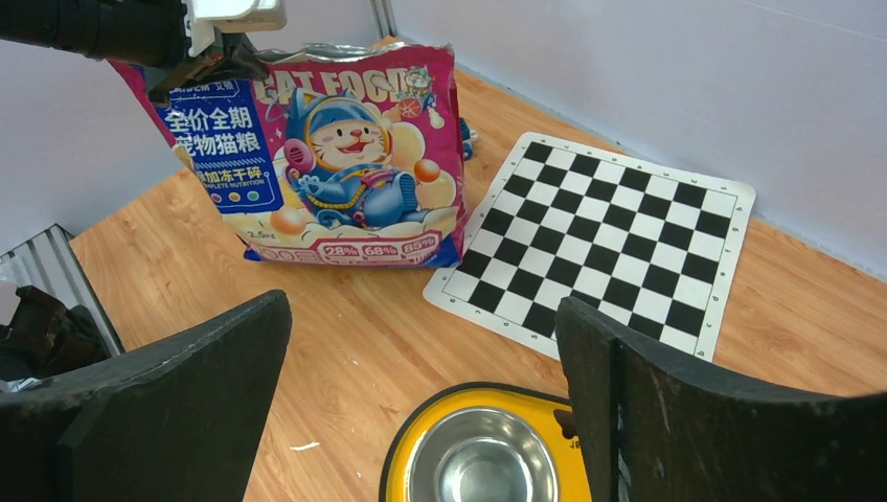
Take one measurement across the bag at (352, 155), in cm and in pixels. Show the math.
Physical size ≈ 28.4 cm
Edges: (177, 155), (462, 155)
Apparent size = 462 - 177 = 285 px
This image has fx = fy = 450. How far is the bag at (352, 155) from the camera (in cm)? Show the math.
Depth = focal length × physical size / apparent size = 450 × 28.4 / 285 = 44.8 cm
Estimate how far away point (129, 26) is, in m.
0.265
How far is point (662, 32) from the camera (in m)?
0.542
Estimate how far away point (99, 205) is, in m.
0.789
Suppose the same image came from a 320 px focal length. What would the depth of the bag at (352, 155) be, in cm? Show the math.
Depth = focal length × physical size / apparent size = 320 × 28.4 / 285 = 31.9 cm
